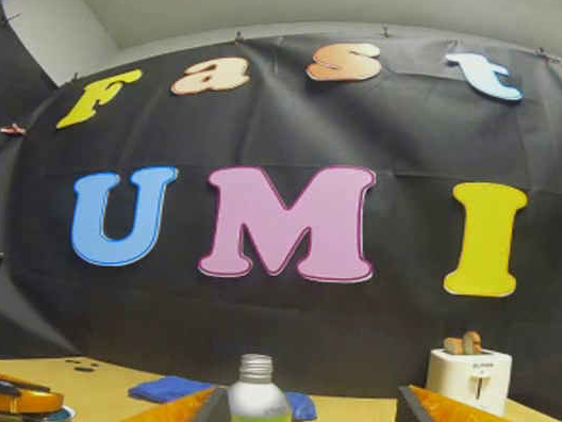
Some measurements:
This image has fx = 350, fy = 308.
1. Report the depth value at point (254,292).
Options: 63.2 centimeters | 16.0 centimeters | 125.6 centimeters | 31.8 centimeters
63.2 centimeters
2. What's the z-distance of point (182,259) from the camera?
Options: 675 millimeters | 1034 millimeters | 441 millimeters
675 millimeters
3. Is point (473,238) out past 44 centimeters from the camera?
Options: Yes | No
Yes
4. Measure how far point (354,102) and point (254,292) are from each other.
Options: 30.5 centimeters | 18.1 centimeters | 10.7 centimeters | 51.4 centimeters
51.4 centimeters
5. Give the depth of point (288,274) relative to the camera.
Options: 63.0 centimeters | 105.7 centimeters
63.0 centimeters
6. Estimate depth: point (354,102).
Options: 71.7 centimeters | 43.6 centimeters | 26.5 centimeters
71.7 centimeters
